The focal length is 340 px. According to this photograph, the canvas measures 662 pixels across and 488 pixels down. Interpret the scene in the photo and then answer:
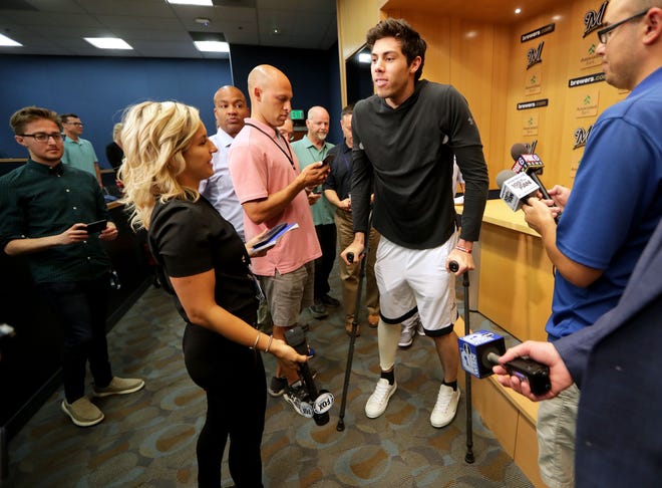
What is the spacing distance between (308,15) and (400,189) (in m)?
5.26

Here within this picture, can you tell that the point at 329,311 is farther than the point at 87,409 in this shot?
Yes

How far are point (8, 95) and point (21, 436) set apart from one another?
8.54m

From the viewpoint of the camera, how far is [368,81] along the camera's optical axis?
398cm

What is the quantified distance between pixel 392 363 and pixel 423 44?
5.46ft

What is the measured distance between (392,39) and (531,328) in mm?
2022

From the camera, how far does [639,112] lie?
0.68m

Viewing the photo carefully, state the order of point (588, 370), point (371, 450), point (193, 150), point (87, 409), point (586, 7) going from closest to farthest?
1. point (588, 370)
2. point (193, 150)
3. point (371, 450)
4. point (87, 409)
5. point (586, 7)

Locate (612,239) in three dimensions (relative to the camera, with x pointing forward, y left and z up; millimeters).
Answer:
(730, -606, 10)

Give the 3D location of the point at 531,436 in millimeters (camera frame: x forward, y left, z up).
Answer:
(1454, -859, -825)

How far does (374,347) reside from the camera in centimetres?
258

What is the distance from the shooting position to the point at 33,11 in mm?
5102

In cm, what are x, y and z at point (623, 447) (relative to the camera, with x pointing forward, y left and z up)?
(51, -44, -31)

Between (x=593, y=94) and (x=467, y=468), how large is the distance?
260cm

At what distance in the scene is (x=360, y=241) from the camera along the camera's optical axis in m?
1.83

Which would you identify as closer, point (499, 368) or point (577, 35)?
point (499, 368)

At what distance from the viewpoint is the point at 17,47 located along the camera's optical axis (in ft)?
22.1

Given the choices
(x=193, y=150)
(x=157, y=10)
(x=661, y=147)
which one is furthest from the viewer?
(x=157, y=10)

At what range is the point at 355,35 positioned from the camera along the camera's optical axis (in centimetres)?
363

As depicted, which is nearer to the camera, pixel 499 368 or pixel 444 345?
pixel 499 368

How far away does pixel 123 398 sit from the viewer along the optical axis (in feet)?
7.29

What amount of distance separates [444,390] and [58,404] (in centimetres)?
244

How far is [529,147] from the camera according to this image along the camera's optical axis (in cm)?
305
